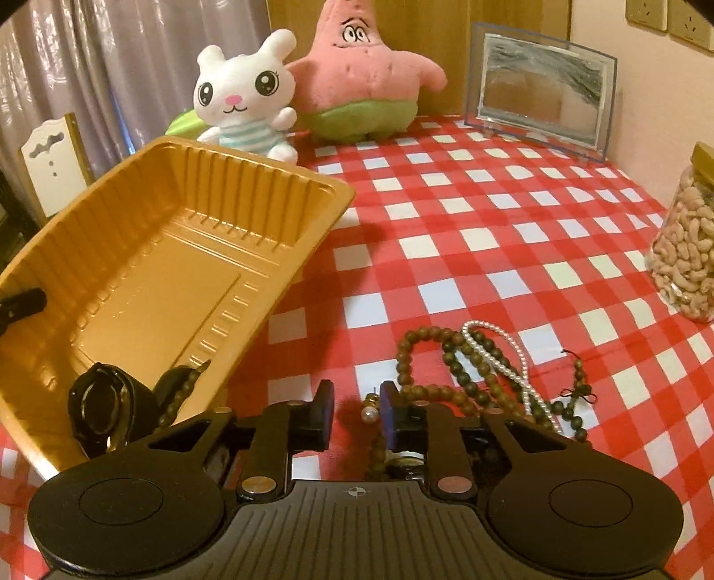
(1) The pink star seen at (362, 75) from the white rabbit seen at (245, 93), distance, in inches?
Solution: 5.5
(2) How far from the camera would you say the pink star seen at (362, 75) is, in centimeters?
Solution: 32.8
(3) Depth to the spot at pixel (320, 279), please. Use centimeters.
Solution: 25.6
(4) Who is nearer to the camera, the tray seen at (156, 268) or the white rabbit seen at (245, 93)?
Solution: tray
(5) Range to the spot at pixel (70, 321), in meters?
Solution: 0.206
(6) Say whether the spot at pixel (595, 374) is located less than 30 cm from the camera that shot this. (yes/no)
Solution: Yes.
